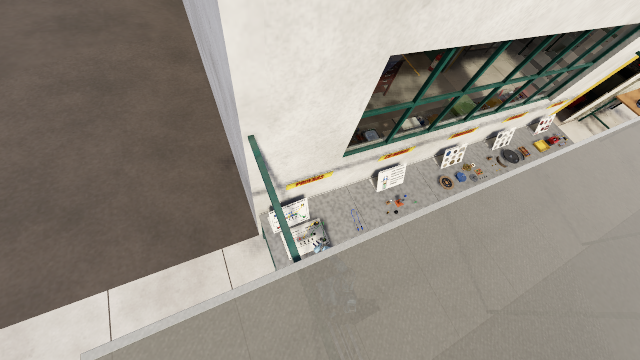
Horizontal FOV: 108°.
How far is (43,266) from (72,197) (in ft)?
2.798

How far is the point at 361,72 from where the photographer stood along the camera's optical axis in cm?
130.8

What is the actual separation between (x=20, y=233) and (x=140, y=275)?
149.2 cm

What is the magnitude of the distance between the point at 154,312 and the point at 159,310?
5.0 centimetres

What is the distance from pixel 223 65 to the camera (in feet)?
3.809

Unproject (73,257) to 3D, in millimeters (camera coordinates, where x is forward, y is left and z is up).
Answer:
(2762, 2896, -911)

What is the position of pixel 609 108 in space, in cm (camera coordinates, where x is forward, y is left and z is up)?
(655.3, -807.0, 199.3)

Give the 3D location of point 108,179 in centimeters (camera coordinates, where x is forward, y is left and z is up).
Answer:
(324.7, 292.1, 0.7)

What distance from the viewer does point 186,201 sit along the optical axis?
3.297 metres

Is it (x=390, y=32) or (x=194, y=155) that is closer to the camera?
(x=390, y=32)

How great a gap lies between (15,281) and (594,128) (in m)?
11.094

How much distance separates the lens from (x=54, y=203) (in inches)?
117.73

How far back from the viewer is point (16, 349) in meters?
2.328

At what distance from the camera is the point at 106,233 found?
9.639 feet

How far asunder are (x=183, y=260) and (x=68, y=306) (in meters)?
1.149

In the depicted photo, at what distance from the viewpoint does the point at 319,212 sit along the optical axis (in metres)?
2.673

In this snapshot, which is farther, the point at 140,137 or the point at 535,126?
the point at 535,126

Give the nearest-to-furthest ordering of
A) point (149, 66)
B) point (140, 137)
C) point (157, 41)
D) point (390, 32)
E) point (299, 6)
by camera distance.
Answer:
point (299, 6)
point (390, 32)
point (140, 137)
point (149, 66)
point (157, 41)

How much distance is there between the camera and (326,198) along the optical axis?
2771 mm

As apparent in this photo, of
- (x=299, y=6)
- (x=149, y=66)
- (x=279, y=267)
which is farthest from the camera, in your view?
(x=149, y=66)

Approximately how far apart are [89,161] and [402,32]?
4.268m

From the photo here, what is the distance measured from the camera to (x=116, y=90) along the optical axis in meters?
3.944

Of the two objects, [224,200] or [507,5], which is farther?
[224,200]
